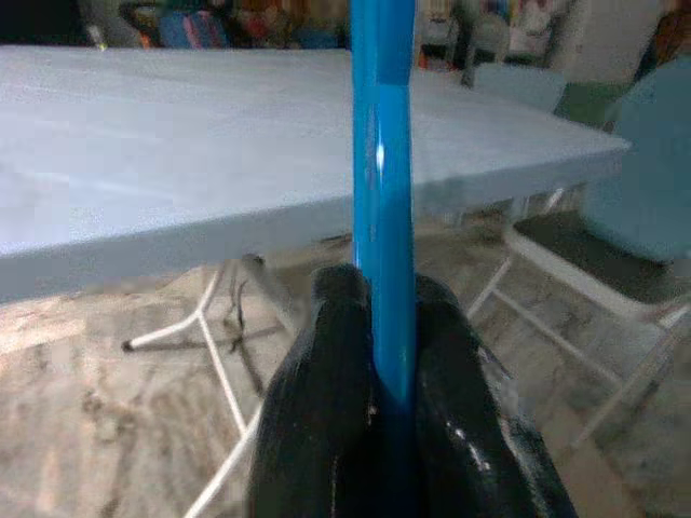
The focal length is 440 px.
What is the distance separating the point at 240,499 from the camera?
829mm

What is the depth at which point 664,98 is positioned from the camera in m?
0.96

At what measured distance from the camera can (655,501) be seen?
900 mm

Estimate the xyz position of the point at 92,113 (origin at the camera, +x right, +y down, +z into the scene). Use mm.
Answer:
(-304, -171, 516)

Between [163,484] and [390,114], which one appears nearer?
[390,114]

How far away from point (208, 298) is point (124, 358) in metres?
0.26

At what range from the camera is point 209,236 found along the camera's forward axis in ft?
1.09

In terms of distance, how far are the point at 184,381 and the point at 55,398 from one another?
0.870 ft

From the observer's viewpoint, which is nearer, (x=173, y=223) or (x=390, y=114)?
(x=390, y=114)

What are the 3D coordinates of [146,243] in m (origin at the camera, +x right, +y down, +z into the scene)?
(-0.146, -0.010, 0.316)

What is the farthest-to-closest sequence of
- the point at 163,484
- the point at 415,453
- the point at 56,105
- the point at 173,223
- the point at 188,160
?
the point at 163,484 > the point at 56,105 > the point at 188,160 > the point at 173,223 > the point at 415,453

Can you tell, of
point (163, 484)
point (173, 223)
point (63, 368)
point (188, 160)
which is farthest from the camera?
point (63, 368)

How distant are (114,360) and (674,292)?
1241mm

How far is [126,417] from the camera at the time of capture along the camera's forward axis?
3.075ft

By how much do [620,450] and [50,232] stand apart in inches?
45.93

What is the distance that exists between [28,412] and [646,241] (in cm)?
137.2

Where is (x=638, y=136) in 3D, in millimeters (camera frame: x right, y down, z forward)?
(659, -276, 988)

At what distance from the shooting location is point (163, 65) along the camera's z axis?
80.0 centimetres

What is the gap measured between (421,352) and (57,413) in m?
1.11

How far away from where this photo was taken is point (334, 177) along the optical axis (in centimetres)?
41.4

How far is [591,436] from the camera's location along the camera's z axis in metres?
1.01

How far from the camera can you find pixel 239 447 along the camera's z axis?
79.3 cm
